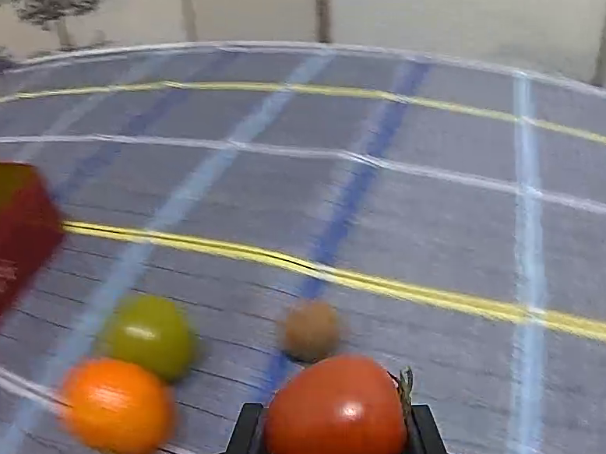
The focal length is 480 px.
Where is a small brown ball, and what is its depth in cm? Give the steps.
Position in the image: (311, 332)
Edges: (282, 332), (342, 332)
Apparent size = 342 - 282 = 60 px
Actual size ≈ 2.4 cm
Distance = focal length * actual size / apparent size = 480 * 2.4 / 60 = 19.2 cm
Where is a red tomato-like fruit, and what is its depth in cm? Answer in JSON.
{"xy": [338, 419], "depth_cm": 10.1}
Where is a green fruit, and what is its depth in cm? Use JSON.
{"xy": [149, 338], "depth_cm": 17.3}
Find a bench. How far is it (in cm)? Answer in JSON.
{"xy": [572, 234], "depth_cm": 25.1}
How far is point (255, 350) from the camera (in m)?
0.204
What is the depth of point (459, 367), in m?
0.194
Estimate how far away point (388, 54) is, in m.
0.461
